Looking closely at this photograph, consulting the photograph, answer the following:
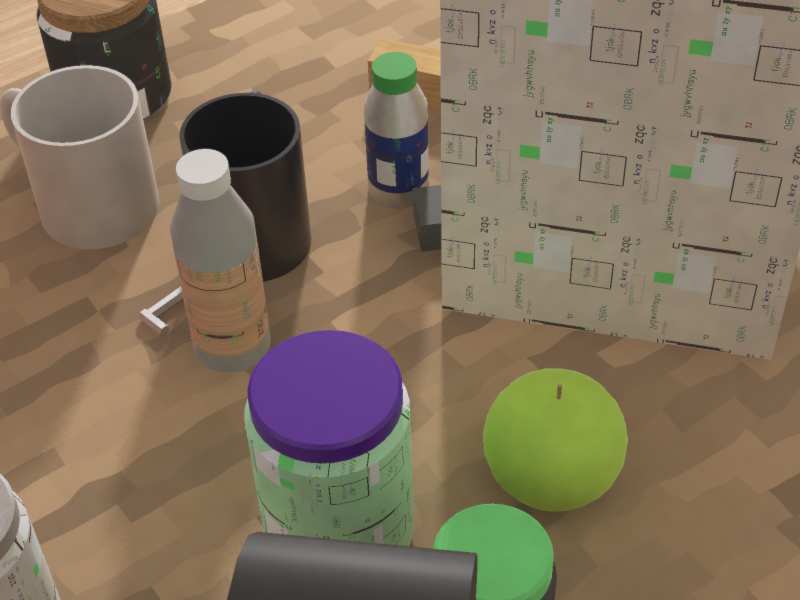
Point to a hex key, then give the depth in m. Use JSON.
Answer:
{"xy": [159, 310], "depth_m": 0.934}

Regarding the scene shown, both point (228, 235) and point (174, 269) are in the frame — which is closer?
point (228, 235)

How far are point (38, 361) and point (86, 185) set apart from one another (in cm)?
12.2

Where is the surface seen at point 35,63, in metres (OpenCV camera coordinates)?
(-0.653, -0.424, 2.522)

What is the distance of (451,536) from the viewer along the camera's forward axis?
26.55 inches

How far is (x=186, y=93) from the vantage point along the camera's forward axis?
3.609 feet

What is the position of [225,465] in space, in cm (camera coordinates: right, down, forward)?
(-10.6, 10.0, 85.3)

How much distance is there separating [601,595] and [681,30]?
1.022 feet

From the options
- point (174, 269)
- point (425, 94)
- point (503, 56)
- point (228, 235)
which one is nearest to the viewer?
point (503, 56)

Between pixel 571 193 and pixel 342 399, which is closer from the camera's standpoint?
pixel 342 399

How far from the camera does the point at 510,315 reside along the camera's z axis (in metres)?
0.924

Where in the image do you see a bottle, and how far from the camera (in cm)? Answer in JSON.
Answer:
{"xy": [218, 265], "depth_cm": 83.3}

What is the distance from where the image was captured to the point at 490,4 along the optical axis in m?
0.751

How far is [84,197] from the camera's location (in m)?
0.948

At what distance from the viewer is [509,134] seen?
2.667 ft

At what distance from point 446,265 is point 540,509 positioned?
0.180 meters

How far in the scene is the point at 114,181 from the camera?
94.8cm

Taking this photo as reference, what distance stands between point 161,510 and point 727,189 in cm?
37.9

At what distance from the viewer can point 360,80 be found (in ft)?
3.627
